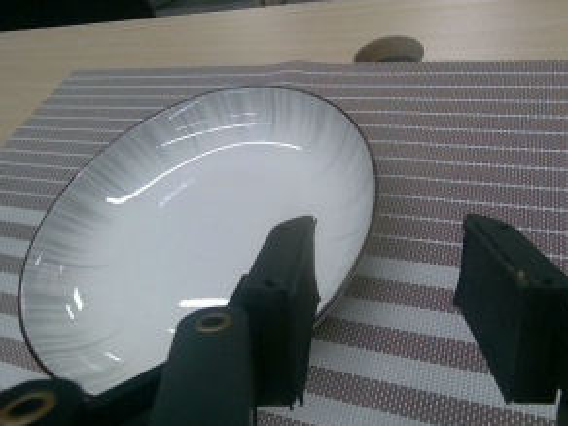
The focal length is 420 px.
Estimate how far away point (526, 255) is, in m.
0.081
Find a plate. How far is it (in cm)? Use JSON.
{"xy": [251, 158], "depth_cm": 25.6}
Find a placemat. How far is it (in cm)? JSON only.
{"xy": [502, 139], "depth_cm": 23.4}
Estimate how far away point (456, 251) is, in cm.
20.1
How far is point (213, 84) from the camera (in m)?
0.328
